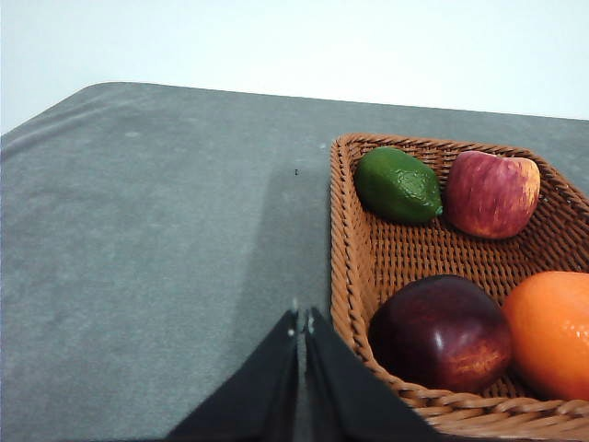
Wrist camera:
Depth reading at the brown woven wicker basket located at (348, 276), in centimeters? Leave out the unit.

22.6

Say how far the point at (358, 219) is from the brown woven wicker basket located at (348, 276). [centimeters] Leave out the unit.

10.1

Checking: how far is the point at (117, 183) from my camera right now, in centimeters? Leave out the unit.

42.0

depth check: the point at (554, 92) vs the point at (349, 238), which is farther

point at (554, 92)

